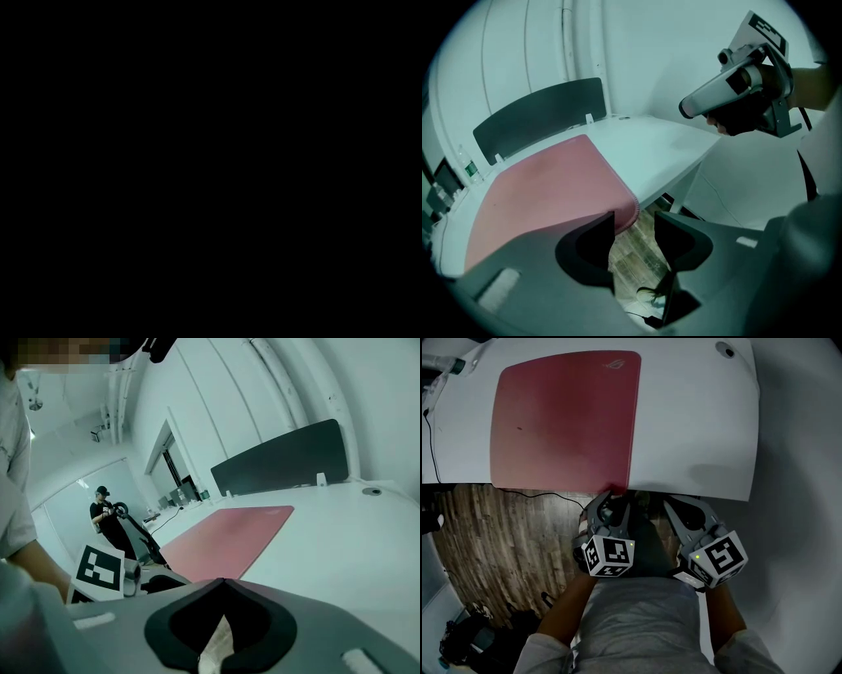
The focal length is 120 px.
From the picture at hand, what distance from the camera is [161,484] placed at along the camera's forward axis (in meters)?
2.694

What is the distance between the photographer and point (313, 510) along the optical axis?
0.288m

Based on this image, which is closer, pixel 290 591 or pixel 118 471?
pixel 290 591

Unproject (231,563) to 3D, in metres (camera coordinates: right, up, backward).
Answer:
(0.045, -0.129, -0.254)

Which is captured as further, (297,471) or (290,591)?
(297,471)

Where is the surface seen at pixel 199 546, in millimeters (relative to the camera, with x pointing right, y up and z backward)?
(-39, -134, -403)

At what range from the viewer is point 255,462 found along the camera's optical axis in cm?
61.0

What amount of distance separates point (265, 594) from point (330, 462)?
55.7 centimetres

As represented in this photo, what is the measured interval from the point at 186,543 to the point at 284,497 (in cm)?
44.8

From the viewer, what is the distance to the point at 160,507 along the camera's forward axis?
312.9cm

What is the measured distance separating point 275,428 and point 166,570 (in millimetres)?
768

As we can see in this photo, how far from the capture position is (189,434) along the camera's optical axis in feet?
3.600

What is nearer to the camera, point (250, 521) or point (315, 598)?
point (315, 598)

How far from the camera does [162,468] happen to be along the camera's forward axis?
2314mm

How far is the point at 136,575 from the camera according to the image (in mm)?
151

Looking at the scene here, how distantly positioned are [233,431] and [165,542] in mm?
792

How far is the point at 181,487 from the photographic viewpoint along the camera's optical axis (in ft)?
4.620

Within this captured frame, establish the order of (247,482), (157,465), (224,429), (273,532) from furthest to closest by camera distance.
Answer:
(157,465)
(224,429)
(247,482)
(273,532)

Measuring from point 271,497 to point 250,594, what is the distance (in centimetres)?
54.9

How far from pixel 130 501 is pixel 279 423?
10.573ft

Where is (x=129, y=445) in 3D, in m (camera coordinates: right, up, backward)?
(-2.059, 1.557, -2.800)

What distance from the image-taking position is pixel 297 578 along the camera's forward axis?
145 mm

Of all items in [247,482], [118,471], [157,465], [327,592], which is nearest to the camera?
[327,592]
